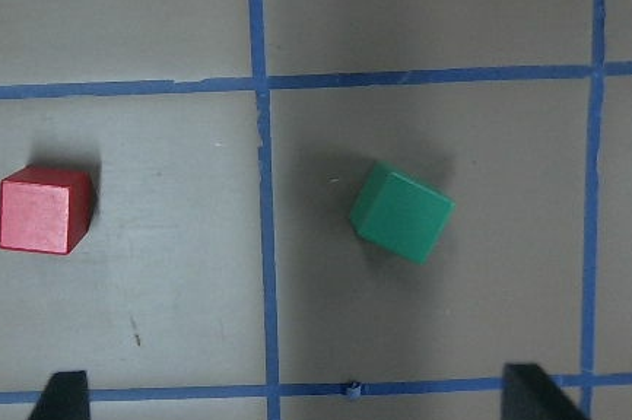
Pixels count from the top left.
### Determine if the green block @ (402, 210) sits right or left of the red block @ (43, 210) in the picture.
right

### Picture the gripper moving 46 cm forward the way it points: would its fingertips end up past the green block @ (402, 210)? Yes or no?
yes

